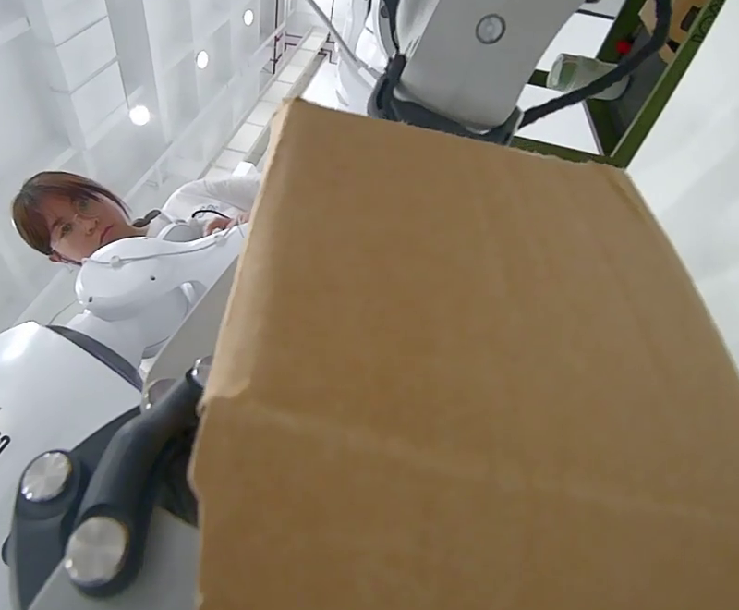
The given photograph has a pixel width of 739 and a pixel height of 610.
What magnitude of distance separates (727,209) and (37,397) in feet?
1.847

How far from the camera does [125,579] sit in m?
0.054

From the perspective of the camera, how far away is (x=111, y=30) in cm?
367.3

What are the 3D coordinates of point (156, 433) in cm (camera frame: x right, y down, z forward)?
(-3.6, 2.2, 7.3)

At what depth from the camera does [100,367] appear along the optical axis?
372 mm

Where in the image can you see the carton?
(490,378)

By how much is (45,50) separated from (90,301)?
4361mm

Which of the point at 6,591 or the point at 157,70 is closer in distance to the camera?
the point at 6,591

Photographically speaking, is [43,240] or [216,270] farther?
[43,240]

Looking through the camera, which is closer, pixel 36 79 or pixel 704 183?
pixel 704 183

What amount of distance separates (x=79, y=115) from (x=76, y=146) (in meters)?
0.329

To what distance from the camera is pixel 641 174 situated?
49.5cm

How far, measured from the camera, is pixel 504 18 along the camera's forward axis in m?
0.123

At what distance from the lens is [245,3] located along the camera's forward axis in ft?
17.177

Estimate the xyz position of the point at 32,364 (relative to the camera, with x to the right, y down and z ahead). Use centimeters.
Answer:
(-29.0, 5.5, 34.0)

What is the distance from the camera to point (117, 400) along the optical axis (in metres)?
0.364

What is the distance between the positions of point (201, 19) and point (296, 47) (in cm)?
168.4

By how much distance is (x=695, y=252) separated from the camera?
1.303ft
